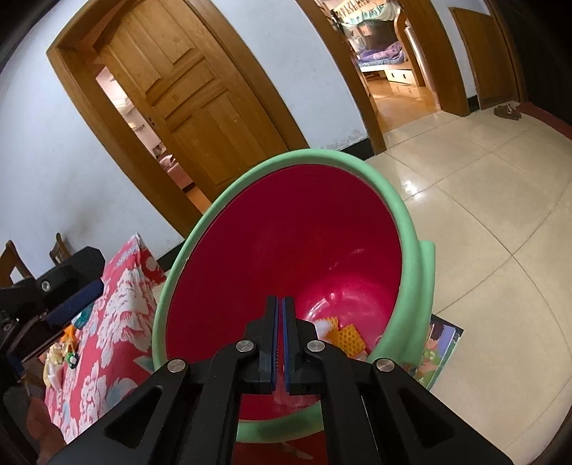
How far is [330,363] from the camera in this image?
6.7cm

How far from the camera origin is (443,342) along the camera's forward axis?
0.813 feet

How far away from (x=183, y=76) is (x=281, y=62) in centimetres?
65.8

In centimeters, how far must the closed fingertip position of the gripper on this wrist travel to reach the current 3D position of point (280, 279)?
20.4

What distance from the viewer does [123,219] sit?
48.65 inches

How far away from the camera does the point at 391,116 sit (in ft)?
5.000

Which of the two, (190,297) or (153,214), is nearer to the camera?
(190,297)

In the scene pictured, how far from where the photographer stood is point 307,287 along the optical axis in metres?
0.366

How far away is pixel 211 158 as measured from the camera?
57.25 inches

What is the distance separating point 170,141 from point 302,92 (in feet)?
3.329

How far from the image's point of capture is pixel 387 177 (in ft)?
3.331

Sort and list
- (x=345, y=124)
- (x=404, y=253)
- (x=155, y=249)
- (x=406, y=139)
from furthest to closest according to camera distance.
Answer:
(x=155, y=249)
(x=406, y=139)
(x=345, y=124)
(x=404, y=253)

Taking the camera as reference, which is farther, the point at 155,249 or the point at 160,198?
the point at 155,249

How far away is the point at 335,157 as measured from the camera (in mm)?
177

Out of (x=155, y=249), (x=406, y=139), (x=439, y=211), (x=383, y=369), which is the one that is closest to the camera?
(x=383, y=369)

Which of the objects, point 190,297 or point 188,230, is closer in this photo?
point 190,297

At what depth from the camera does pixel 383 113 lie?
64.53 inches

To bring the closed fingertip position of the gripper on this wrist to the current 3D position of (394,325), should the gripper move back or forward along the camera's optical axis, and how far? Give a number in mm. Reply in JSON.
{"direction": "back", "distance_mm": 38}

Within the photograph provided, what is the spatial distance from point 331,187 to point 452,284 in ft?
1.969

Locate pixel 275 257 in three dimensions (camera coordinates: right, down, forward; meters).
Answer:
(-0.007, 0.018, 0.307)

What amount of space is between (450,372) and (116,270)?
2.435 feet

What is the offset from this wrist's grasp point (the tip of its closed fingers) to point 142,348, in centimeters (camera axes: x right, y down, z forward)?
(-13.4, 6.3, 3.6)

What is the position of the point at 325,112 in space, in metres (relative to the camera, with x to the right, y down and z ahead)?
(0.244, -0.714, 1.025)

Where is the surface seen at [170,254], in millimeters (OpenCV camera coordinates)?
(-804, 76, 1479)

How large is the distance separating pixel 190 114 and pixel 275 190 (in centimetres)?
139.2

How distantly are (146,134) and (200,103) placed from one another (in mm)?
3464

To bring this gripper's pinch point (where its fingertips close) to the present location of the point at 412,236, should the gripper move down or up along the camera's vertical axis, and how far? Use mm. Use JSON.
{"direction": "up", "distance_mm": 41}
